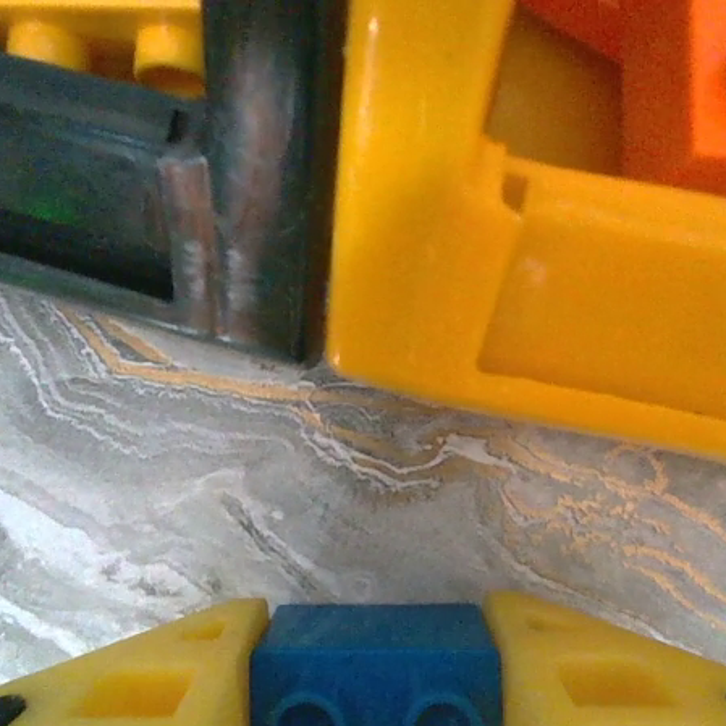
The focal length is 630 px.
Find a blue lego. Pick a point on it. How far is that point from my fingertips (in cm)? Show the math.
Where the fingertips would meet: at (374, 627), depth ≈ 9.3 cm
Blue lego: at (363, 691), depth ≈ 7.9 cm
Ahead = object depth − fingertip depth = 7.9 − 9.3 = -1.4 cm
Right of the fingertips ≈ -0.2 cm
Down from the fingertips ≈ 0.3 cm
Straight-line distance = √(ahead² + right² + down²) = √((-1.4)² + (-0.2)² + 0.3²) = 1.4 cm
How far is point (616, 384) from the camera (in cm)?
6.1
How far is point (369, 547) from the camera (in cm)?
9.8
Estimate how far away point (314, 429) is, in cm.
10.0
